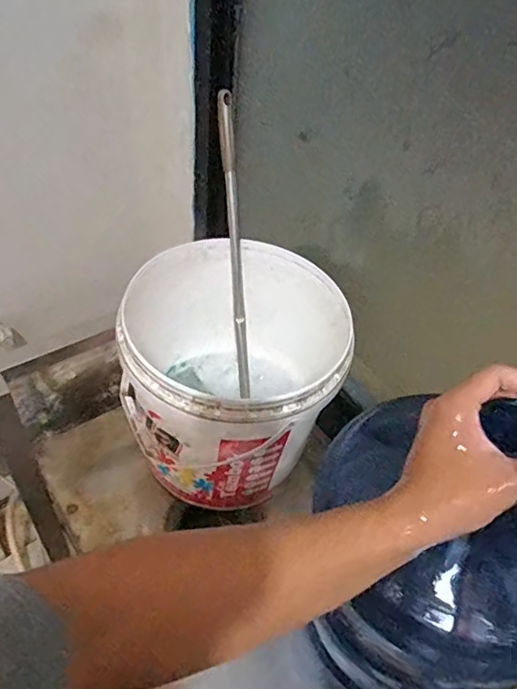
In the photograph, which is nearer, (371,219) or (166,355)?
(371,219)

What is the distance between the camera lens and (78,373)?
1315mm

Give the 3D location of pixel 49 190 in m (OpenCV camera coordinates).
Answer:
(-0.427, -0.315, 1.077)

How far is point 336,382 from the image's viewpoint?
65.1 centimetres

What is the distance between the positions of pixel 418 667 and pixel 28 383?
0.996 m

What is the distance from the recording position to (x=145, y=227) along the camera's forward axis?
1188mm

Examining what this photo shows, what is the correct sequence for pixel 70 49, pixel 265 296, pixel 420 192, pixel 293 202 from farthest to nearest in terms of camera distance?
1. pixel 70 49
2. pixel 265 296
3. pixel 293 202
4. pixel 420 192

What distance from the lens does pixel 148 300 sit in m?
0.802

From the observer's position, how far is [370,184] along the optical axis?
0.665 m

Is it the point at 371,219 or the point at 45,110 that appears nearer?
the point at 371,219

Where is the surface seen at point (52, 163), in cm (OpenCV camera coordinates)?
(-40.9, -35.9, 104.7)

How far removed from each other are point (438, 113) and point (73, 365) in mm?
1008

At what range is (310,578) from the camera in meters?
0.342

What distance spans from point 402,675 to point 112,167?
39.61 inches

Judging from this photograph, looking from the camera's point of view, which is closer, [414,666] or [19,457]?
[414,666]

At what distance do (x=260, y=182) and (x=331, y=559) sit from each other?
1.897 ft

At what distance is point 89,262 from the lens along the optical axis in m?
1.169

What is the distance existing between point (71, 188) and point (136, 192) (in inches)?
5.24

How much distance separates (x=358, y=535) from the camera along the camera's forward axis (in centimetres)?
35.6

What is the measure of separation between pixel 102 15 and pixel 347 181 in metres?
0.586

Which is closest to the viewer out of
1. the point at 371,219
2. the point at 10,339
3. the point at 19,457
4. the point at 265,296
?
the point at 371,219

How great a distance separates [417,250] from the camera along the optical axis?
0.637 m

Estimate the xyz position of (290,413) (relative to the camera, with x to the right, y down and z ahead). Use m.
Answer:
(0.037, 0.080, 0.616)
